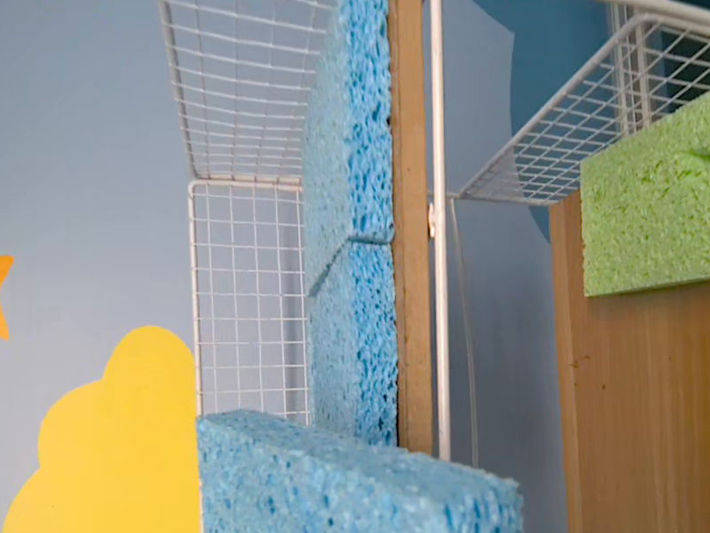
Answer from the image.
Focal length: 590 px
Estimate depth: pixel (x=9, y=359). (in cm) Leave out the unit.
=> 45.6
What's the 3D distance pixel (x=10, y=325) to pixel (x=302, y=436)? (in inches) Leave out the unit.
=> 15.1
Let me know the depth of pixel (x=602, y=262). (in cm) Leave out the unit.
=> 30.7
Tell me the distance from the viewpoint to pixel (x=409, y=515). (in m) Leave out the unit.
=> 0.087
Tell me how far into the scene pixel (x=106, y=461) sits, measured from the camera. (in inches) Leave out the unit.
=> 17.6
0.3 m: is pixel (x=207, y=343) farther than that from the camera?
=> yes
